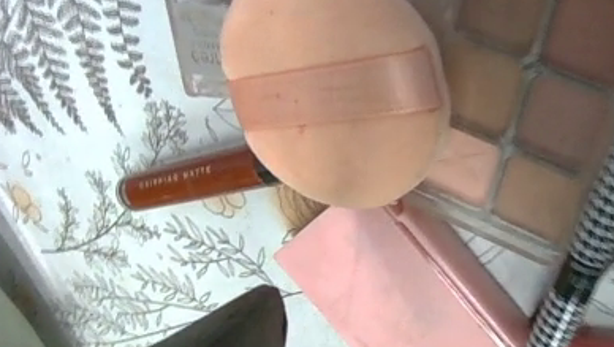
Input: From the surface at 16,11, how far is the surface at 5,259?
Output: 0.127 metres
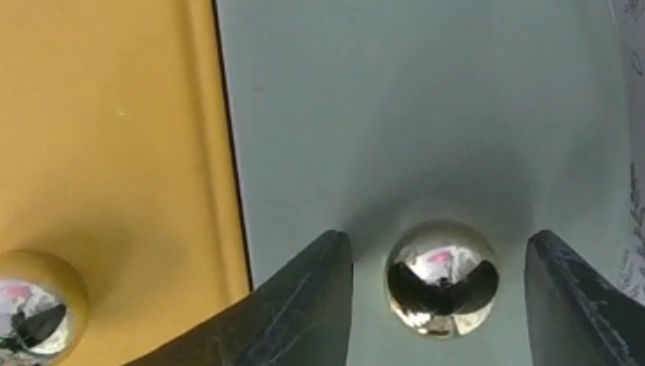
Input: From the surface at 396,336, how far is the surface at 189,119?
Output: 0.062 metres
